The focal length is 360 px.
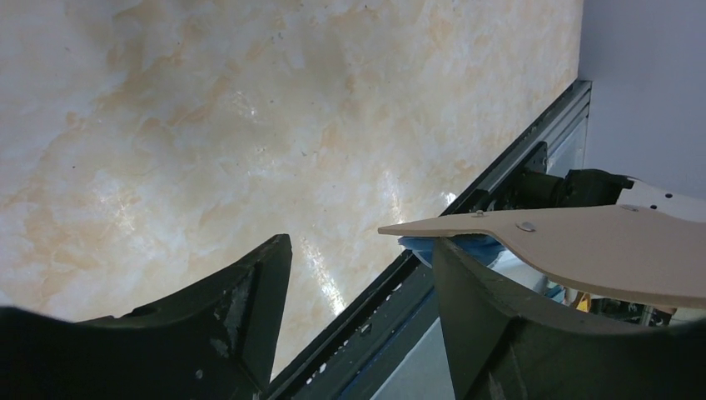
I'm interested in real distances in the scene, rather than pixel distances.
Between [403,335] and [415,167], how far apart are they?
8.78 inches

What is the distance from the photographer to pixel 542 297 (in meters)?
0.087

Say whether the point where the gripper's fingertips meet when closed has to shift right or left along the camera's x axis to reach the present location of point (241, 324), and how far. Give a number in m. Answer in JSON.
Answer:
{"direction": "left", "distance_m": 0.031}

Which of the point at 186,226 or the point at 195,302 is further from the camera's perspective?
the point at 186,226

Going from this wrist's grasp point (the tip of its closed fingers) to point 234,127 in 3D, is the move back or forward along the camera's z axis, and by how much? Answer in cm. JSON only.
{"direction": "forward", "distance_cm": 9.7}

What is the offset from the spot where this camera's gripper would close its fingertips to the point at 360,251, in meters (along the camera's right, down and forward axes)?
(0.001, 0.033, 0.222)

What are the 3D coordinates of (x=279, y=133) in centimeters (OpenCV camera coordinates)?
(-6.0, -5.0, 27.1)

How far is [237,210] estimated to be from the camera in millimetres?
265

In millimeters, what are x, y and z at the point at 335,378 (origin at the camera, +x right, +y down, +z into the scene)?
(-26, 198, 398)

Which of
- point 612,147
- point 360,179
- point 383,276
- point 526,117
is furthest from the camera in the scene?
point 612,147

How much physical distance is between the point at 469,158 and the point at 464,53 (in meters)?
0.133

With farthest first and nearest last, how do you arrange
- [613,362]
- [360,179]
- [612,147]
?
[612,147] > [360,179] > [613,362]

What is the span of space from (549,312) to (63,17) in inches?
9.30

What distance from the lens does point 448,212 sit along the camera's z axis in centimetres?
47.5

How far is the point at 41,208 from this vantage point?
18.6 cm

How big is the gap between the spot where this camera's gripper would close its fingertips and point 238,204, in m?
0.145

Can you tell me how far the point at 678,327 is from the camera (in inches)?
1.52

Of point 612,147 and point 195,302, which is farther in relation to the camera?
point 612,147

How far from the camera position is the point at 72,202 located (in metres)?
0.195

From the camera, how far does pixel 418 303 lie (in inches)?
18.90

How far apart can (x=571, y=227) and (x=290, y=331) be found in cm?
27.1

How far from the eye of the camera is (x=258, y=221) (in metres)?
0.279

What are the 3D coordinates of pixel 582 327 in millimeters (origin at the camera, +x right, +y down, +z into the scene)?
(39, 22, 62)

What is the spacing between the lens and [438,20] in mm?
357

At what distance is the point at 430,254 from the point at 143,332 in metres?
0.118

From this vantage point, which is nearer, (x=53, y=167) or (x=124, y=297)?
(x=53, y=167)

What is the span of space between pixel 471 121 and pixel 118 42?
376 mm
